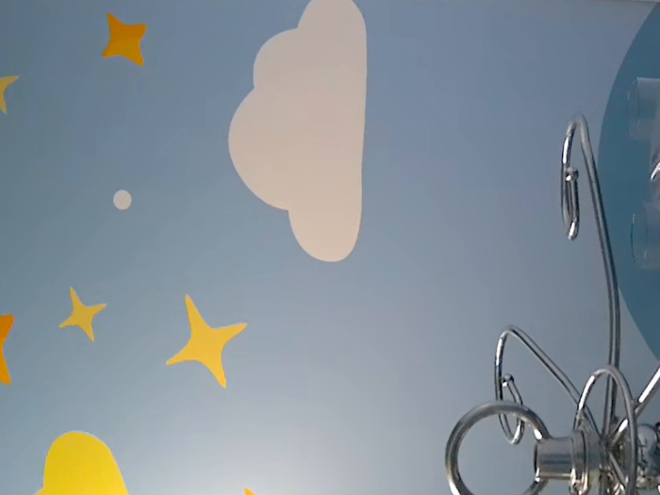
Q: Compute the depth of point [527, 9] in camera coordinates.
Options: 31.2 in | 59.4 in
A: 31.2 in
Q: Compute the depth of point [61, 159] in camera coordinates.
Options: 20.6 in | 35.8 in
A: 35.8 in
Q: Compute the depth of point [281, 484] in camera coordinates.
Options: 68.4 in | 34.1 in
A: 34.1 in
